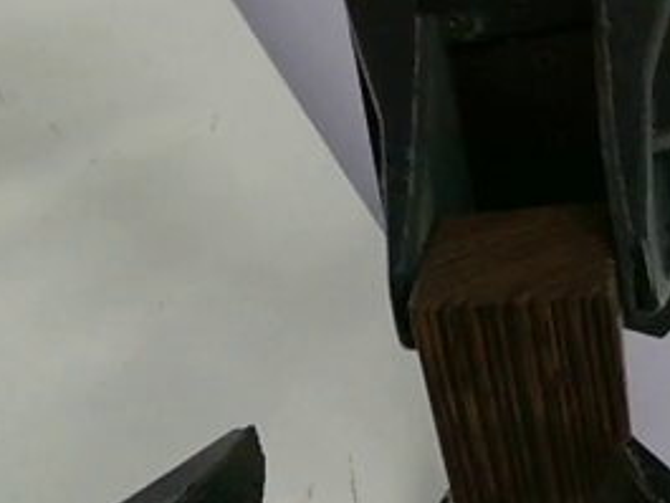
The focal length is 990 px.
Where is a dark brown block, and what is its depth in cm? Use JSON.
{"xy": [517, 314], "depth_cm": 14.5}
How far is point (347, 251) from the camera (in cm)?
81.9
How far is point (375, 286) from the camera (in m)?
0.835
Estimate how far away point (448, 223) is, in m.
0.172
